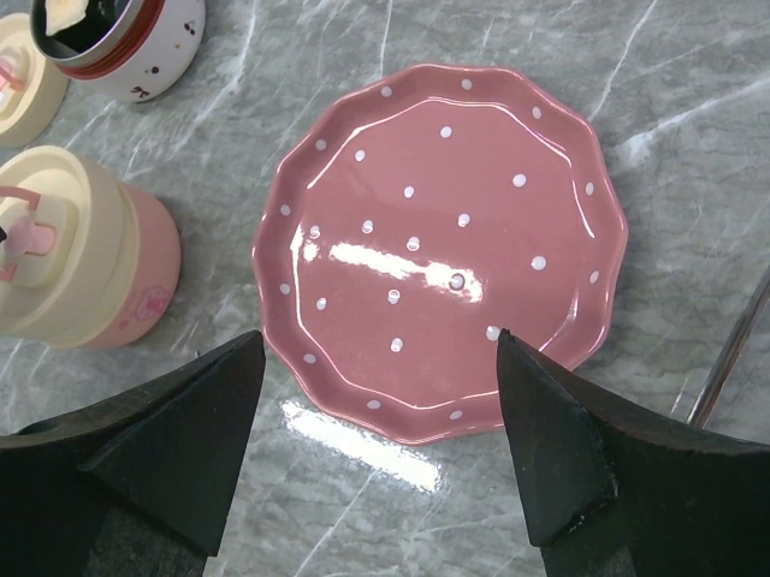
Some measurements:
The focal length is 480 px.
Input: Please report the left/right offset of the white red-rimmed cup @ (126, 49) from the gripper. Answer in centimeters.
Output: Estimate: 17 centimeters left.
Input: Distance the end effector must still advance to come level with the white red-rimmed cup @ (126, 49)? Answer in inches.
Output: About 9 inches along the axis.
